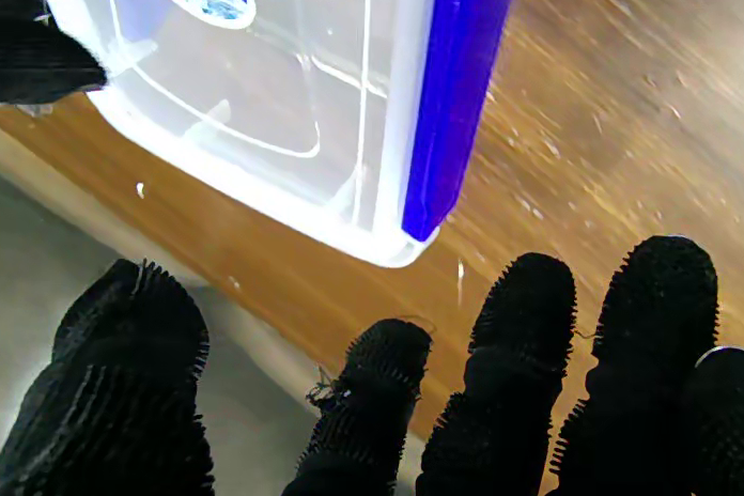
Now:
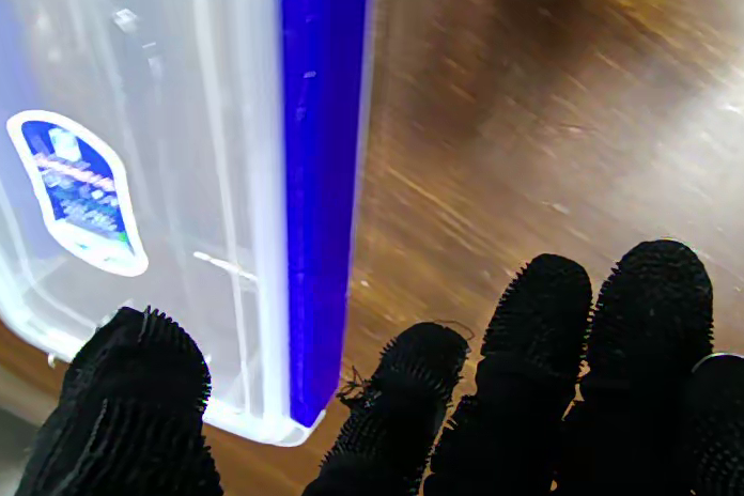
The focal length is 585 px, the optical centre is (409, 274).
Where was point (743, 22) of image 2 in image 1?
out of view
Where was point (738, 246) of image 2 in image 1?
out of view
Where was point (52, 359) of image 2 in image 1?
[141, 189]
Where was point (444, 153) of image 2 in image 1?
out of view
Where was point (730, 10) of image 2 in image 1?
out of view
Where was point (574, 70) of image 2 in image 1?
out of view
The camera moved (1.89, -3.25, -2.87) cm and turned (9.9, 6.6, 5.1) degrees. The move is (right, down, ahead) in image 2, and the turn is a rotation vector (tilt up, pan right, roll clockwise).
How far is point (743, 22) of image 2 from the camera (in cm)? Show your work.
Match in image 1: out of view, so can't triangulate
Estimated depth ≈ 14.3 cm
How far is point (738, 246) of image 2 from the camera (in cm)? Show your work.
Match in image 1: out of view, so can't triangulate
Estimated depth ≈ 18.2 cm
